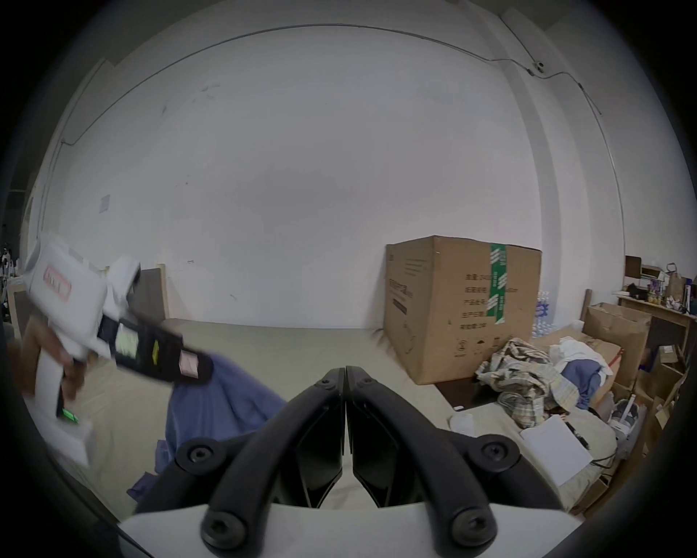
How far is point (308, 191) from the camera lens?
110.4 cm

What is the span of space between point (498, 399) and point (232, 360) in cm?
97.1

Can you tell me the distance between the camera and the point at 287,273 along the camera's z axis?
3.788 ft

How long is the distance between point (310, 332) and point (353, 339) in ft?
0.841

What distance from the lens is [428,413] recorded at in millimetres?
467

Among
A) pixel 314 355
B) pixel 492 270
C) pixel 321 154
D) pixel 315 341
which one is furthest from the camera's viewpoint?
pixel 321 154

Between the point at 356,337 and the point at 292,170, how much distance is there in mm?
1019

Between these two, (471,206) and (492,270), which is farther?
(471,206)

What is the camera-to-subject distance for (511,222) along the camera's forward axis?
1.185m

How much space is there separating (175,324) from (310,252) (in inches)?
39.96

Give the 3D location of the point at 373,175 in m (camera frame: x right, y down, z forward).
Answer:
(0.145, -0.611, 1.110)

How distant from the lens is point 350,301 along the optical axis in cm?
119.6

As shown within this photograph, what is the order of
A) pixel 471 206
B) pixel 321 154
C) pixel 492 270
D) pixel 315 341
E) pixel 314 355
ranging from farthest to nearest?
pixel 471 206 → pixel 321 154 → pixel 315 341 → pixel 314 355 → pixel 492 270

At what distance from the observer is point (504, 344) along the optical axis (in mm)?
620

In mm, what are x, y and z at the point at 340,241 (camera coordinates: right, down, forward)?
(-47, -216, 1150)

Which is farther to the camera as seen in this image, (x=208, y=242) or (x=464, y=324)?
(x=208, y=242)

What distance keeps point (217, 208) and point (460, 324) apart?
1417 millimetres

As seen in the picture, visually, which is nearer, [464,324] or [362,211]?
[464,324]

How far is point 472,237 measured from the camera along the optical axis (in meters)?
1.187

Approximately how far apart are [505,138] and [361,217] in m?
1.450

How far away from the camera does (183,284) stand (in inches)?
44.00

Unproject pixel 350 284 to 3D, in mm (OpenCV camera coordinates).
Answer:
(10, 31, 1185)

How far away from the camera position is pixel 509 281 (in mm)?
593
